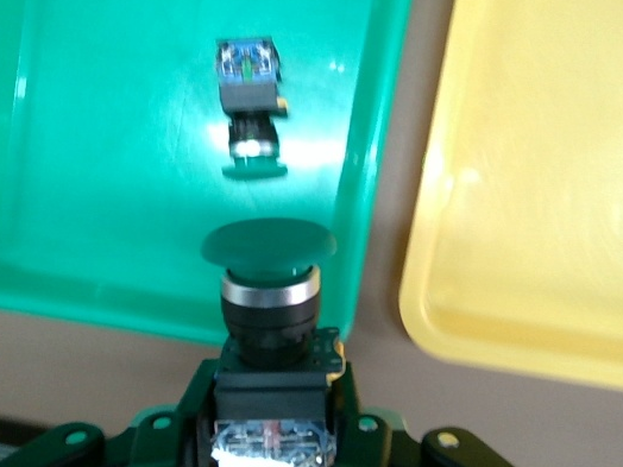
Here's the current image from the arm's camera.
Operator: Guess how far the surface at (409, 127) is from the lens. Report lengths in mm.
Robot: 290
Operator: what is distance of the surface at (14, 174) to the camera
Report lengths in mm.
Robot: 291
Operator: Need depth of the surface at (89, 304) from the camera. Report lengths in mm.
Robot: 282
